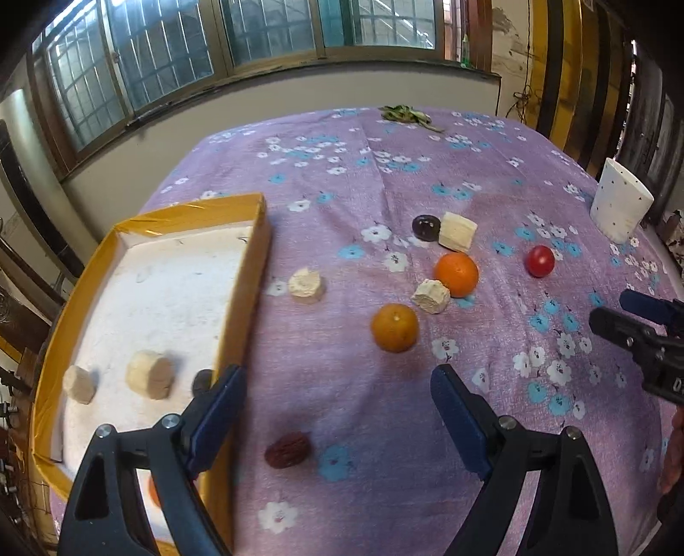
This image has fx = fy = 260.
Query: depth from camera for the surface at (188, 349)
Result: About 0.187 meters
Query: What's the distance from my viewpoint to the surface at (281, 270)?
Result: About 0.231 meters
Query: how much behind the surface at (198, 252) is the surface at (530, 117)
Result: About 0.648 meters
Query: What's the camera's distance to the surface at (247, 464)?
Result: About 0.134 meters
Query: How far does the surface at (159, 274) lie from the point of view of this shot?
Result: About 0.239 meters
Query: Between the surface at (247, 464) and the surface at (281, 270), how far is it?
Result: About 0.162 meters
